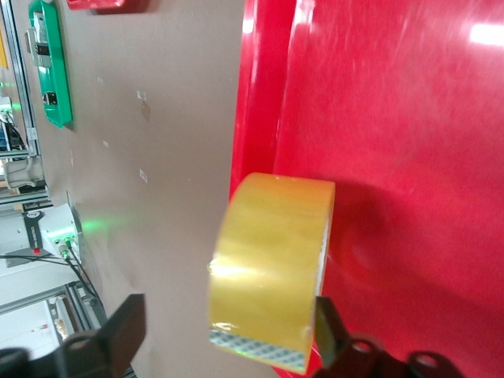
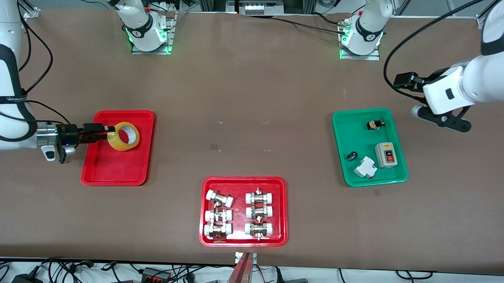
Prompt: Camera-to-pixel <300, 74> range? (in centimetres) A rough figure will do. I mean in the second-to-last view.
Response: 23 centimetres

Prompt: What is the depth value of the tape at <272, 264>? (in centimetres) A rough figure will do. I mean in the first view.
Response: 16 centimetres

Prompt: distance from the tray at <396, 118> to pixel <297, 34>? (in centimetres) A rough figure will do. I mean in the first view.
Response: 10 centimetres

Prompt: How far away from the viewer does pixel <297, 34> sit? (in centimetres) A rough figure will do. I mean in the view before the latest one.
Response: 23 centimetres

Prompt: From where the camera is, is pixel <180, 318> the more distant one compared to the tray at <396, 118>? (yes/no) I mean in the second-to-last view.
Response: yes

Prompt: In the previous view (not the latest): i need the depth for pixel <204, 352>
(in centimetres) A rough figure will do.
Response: 46 centimetres

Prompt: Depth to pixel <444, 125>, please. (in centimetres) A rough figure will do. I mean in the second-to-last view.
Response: 16 centimetres

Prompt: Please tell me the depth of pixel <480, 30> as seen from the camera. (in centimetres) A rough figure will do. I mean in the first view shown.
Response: 15 centimetres

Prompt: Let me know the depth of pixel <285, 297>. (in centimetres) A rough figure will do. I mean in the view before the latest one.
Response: 15 centimetres

